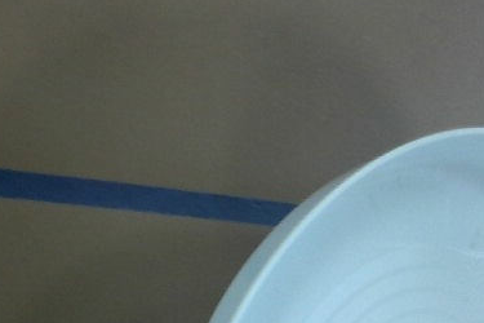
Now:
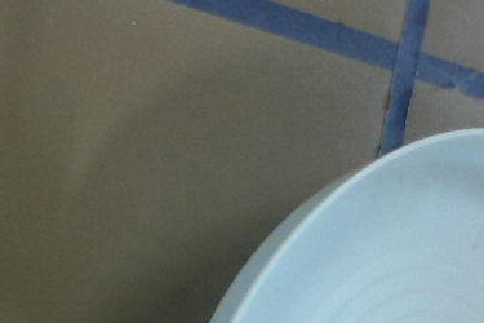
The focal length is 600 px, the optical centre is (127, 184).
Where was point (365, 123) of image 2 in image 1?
out of view
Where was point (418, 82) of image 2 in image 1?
out of view
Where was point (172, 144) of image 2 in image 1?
out of view
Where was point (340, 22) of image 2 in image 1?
out of view
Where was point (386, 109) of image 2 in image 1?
out of view
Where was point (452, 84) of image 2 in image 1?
out of view
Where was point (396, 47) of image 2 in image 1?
out of view
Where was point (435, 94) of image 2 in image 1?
out of view
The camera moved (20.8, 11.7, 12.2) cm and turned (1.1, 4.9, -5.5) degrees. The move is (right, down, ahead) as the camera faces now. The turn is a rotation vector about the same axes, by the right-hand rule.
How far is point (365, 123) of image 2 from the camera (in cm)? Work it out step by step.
Match in image 1: out of view, so can't triangulate
Estimated depth ≈ 20.5 cm
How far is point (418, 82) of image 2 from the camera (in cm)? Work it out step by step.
Match in image 1: out of view, so can't triangulate
Estimated depth ≈ 21.2 cm
